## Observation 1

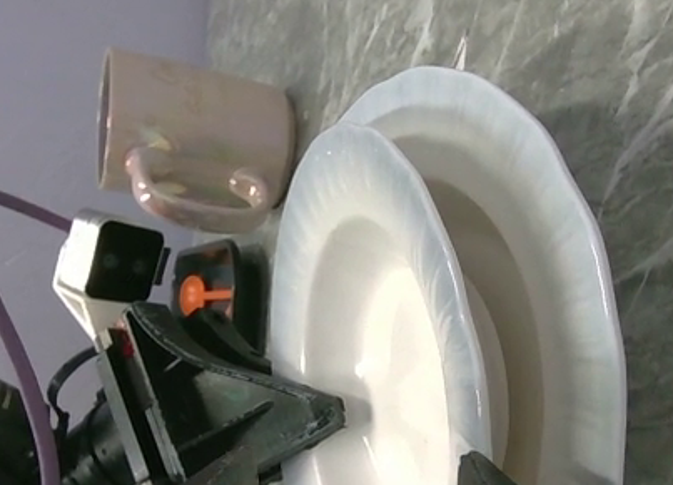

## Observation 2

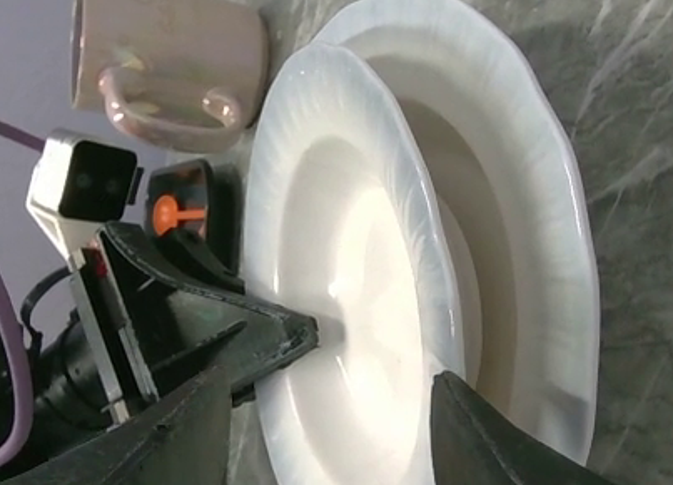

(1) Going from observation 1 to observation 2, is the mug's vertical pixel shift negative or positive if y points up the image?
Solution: Positive
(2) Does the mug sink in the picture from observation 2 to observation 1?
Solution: Yes
